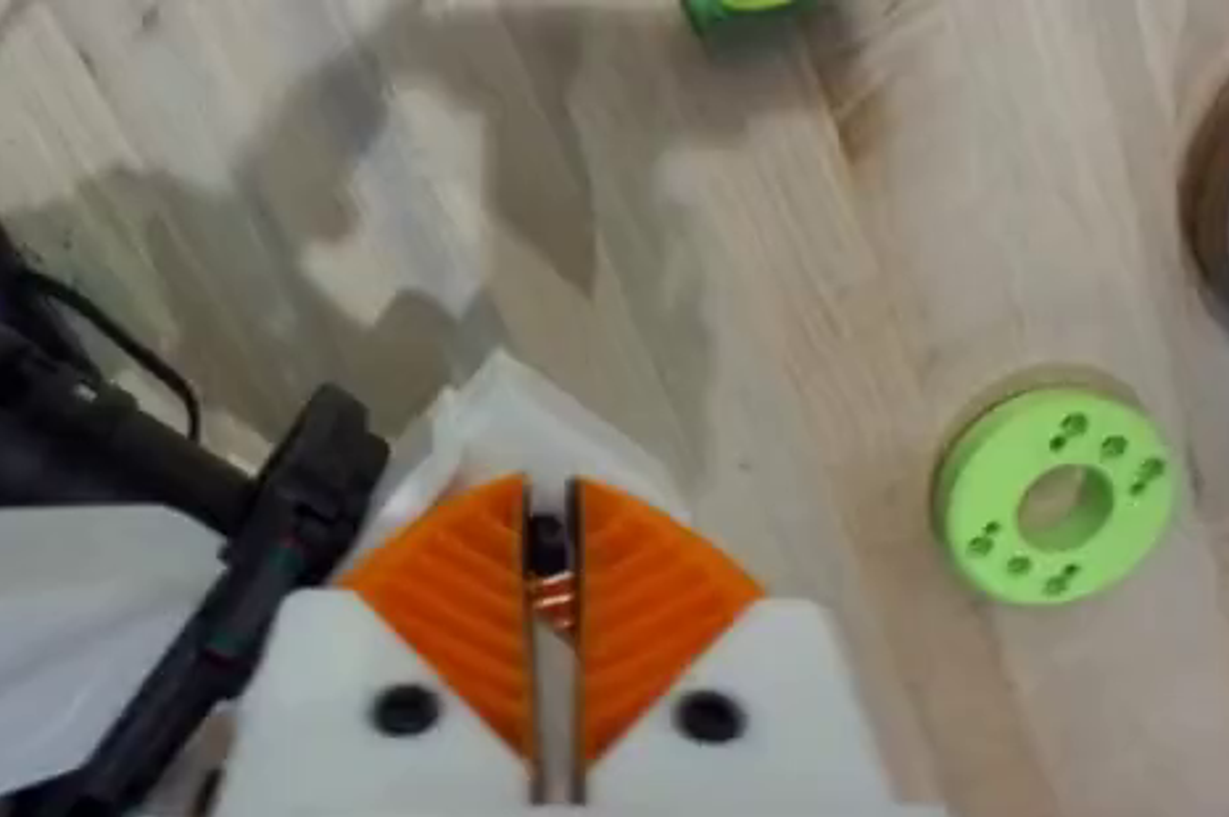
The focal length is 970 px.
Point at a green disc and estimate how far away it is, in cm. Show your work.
Position in the image: (1058, 475)
Edge pixels: (946, 549), (1163, 441)
Size in pixels = sqrt((1163 - 946)^2 + (549 - 441)^2) = 242 px
True size ≈ 8.9 cm
Distance = focal length * true size / size in pixels = 970 * 8.9 / 242 = 35.7 cm
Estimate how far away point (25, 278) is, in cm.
34.9
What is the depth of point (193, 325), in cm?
36.7
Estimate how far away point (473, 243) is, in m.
0.357
